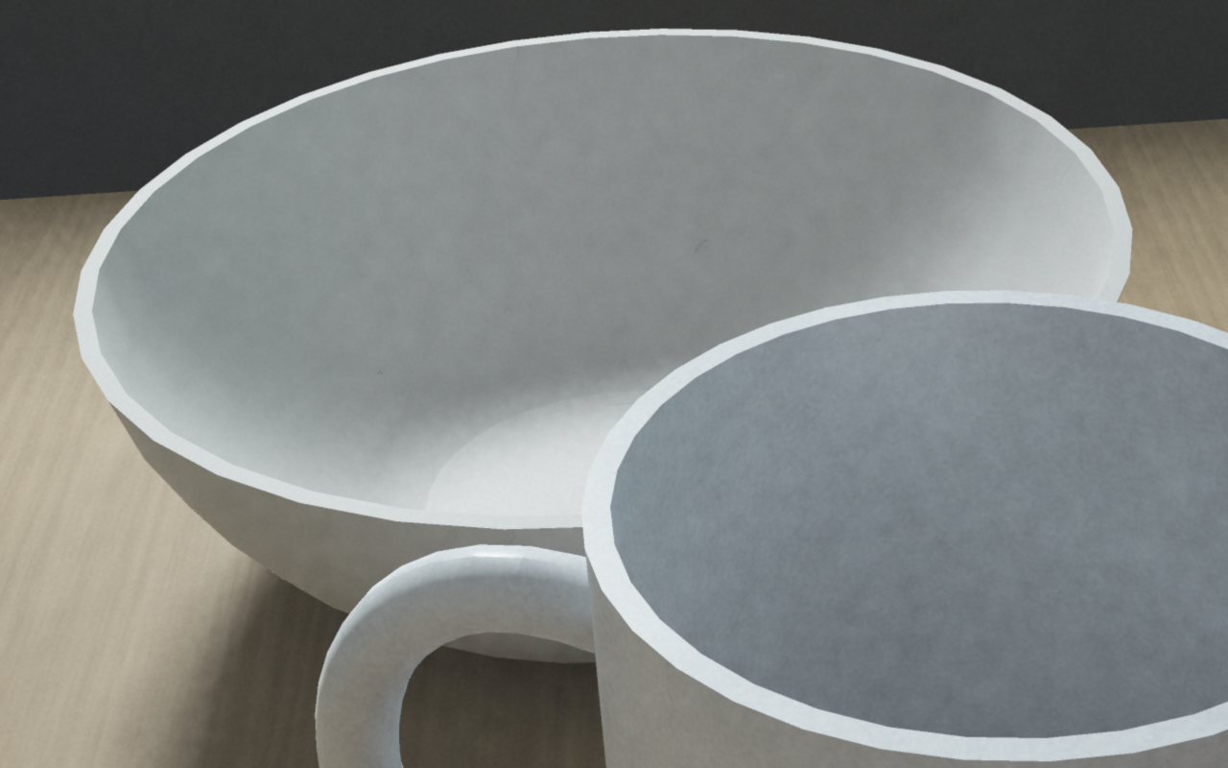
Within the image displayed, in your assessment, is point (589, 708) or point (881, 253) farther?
point (881, 253)

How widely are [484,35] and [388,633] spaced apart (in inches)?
15.94

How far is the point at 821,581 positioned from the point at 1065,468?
33 millimetres

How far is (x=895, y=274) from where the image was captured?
1.372 feet

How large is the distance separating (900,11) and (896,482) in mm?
376

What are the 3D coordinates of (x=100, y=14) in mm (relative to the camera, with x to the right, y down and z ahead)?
(-147, -105, 626)

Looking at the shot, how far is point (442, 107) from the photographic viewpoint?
1.437 ft

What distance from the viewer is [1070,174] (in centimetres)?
38.1

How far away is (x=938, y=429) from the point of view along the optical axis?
26.8 cm

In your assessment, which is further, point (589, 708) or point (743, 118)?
point (743, 118)

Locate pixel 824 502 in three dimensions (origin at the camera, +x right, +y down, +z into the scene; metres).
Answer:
(0.026, 0.015, 0.270)

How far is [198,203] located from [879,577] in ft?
0.579

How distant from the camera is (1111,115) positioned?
0.642 metres

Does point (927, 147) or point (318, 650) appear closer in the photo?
point (318, 650)

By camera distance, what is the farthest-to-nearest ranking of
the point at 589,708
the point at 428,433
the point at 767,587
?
the point at 428,433, the point at 589,708, the point at 767,587

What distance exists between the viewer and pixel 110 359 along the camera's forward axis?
35.1 centimetres

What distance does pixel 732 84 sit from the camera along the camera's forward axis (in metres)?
0.438

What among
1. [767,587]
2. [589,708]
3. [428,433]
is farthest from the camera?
[428,433]

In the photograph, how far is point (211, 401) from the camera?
1.268 feet

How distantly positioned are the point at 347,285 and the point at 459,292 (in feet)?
0.076

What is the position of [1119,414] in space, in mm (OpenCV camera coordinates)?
(60, 4, 260)

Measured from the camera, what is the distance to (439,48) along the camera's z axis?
63.1 centimetres

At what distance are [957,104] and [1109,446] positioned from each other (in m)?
0.159
